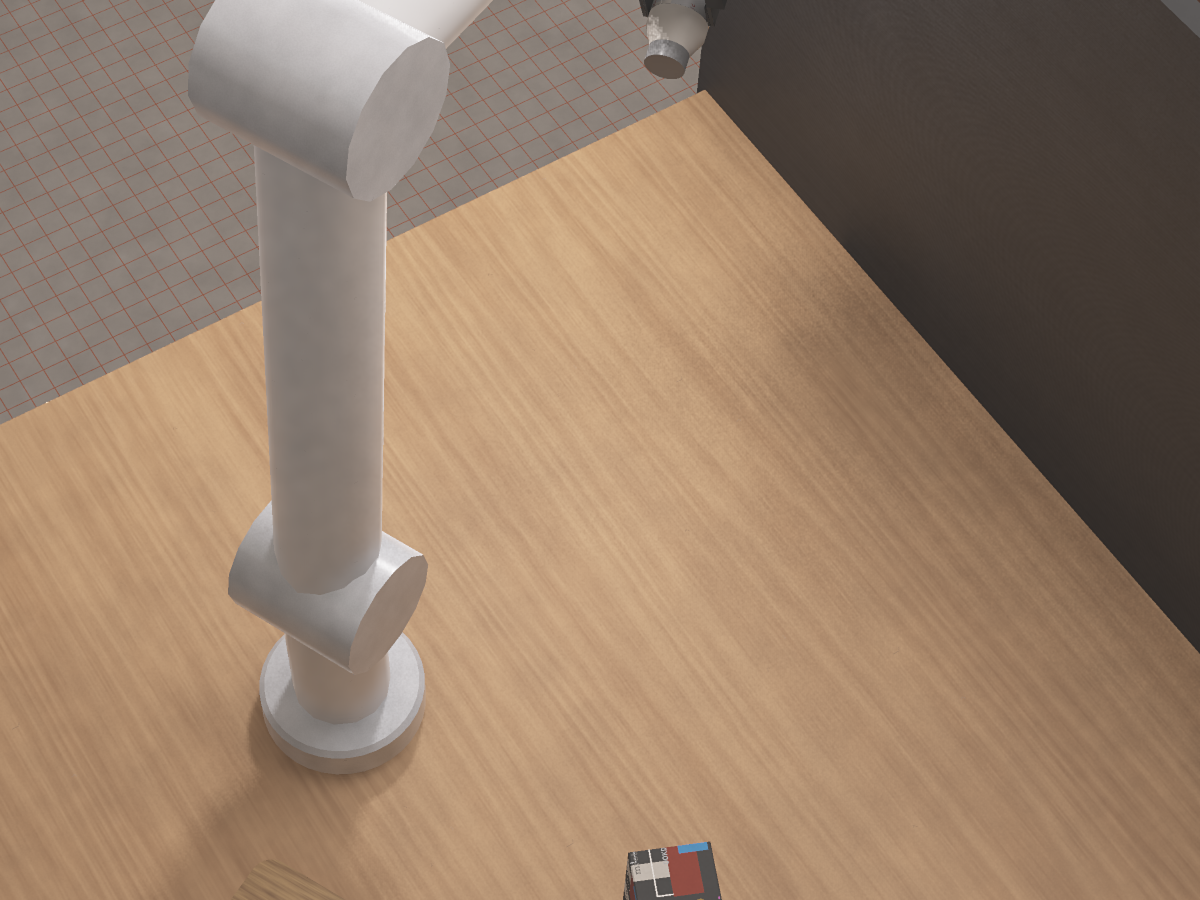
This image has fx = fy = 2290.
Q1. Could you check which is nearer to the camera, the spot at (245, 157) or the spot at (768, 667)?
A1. spot at (768, 667)

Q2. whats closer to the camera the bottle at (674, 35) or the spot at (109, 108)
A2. bottle at (674, 35)

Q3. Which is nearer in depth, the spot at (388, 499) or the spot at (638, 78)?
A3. spot at (388, 499)

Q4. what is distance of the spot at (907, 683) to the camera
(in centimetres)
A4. 174

